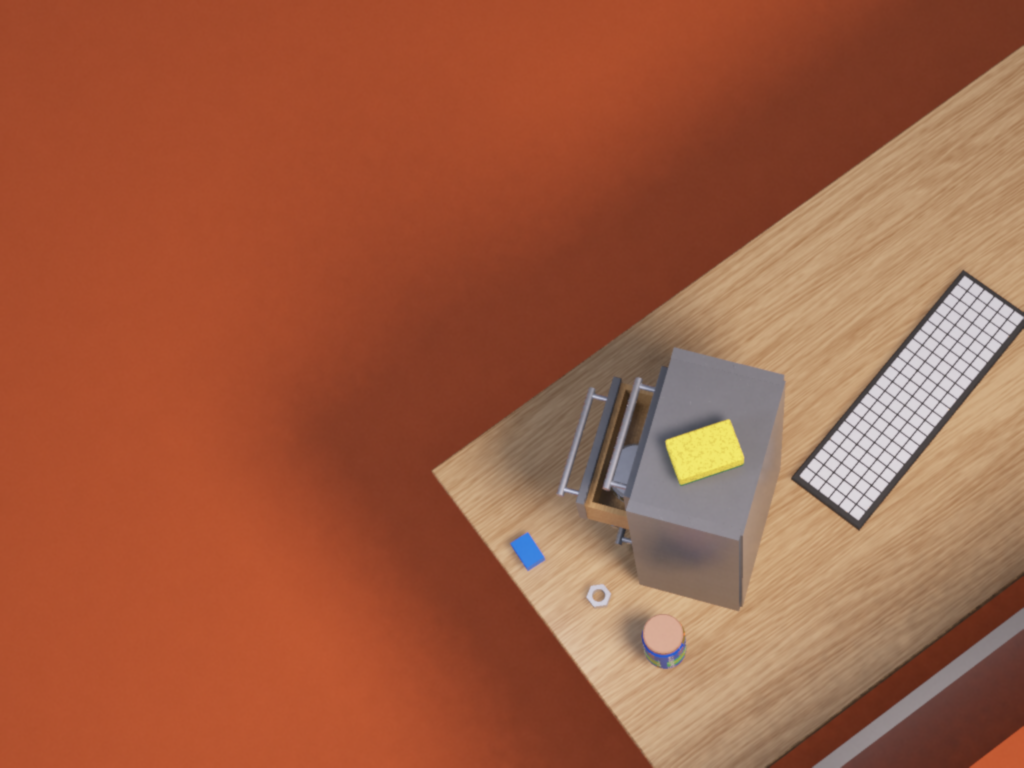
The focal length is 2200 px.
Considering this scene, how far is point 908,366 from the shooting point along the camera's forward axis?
11.133 ft

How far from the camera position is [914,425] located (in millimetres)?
3362

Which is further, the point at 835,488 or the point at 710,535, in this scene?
the point at 835,488

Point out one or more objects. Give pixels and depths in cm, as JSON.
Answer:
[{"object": "block", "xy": [527, 551], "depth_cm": 335.2}, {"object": "jar", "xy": [664, 641], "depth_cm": 320.0}]

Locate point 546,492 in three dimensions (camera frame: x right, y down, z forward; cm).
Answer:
(5.3, 16.8, 340.2)

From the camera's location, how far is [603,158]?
4504 mm

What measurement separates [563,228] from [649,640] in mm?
1439

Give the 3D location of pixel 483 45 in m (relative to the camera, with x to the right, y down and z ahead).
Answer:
(-0.060, -0.709, 4.615)

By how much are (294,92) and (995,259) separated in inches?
68.36

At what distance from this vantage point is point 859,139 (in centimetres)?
446.2

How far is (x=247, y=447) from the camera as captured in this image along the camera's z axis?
437.6cm

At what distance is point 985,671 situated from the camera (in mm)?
2827

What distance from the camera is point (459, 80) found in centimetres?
459.4

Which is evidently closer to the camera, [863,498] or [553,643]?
[863,498]

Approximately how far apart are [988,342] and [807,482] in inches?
14.14

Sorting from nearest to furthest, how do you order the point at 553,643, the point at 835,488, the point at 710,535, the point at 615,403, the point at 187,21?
1. the point at 710,535
2. the point at 615,403
3. the point at 835,488
4. the point at 553,643
5. the point at 187,21

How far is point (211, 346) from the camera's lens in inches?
175.35

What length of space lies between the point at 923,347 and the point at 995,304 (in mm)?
132
